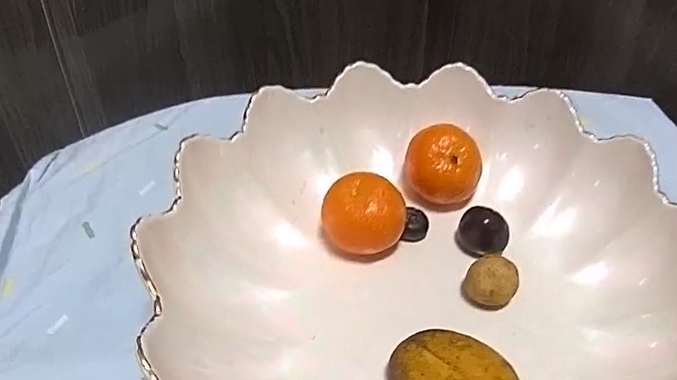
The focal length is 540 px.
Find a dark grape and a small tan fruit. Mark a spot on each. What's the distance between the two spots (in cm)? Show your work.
Dark grape: at (481, 230), depth ≈ 27.6 cm
Small tan fruit: at (489, 281), depth ≈ 25.5 cm
Gap in the image plane ≈ 2.7 cm
Depth gap = 27.6 - 25.5 = 2.1 cm
Distance = √(gap in the image plane² + depth gap²) = √(2.7² + 2.1²) = 3.4 cm
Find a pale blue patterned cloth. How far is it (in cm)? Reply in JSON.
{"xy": [25, 368], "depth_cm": 25.3}
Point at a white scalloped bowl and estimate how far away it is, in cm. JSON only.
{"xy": [270, 333], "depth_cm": 26.0}
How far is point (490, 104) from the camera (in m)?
0.31
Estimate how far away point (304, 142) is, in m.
0.31
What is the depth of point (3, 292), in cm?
28.5
